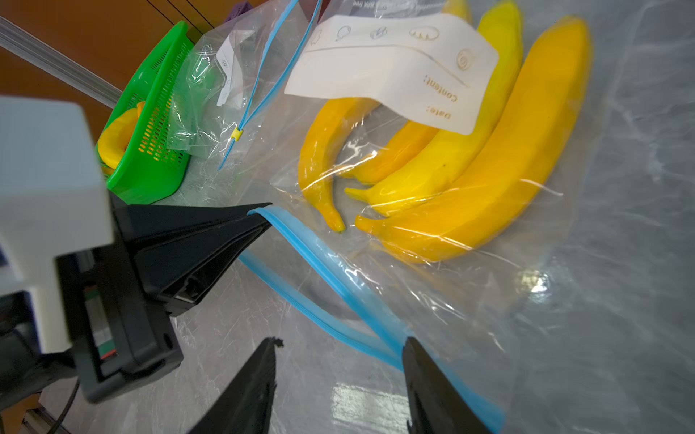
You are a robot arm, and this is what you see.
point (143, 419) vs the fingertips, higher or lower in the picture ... lower
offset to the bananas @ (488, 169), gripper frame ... 3.5 inches to the right, then 1.7 inches up, then 3.2 inches forward
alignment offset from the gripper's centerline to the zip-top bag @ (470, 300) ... 3.2 inches to the right, then 1.0 inches down
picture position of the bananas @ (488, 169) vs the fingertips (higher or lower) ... higher
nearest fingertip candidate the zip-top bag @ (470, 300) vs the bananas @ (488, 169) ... zip-top bag
